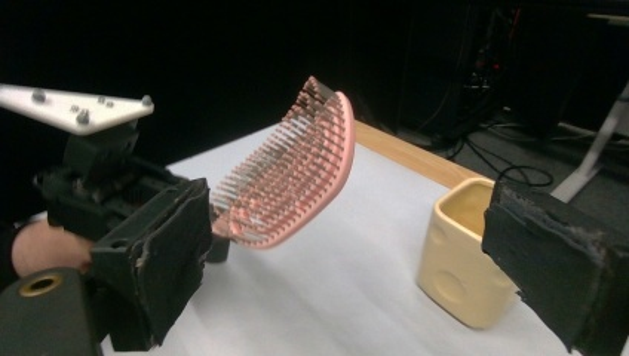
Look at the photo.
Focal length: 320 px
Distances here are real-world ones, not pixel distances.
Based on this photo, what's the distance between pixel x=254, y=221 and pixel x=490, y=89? The direct distance between pixel x=254, y=221 and pixel x=490, y=89 works out to 193.1 cm.
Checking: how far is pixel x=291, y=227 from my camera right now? The estimated depth of pixel x=291, y=227 from the camera is 17.5 cm.
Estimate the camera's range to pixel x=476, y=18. As far as I can tell, pixel x=476, y=18 is 133.6 cm from the camera.
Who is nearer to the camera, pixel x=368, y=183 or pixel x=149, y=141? Between pixel x=368, y=183 and pixel x=149, y=141, the lens is nearest to pixel x=368, y=183.
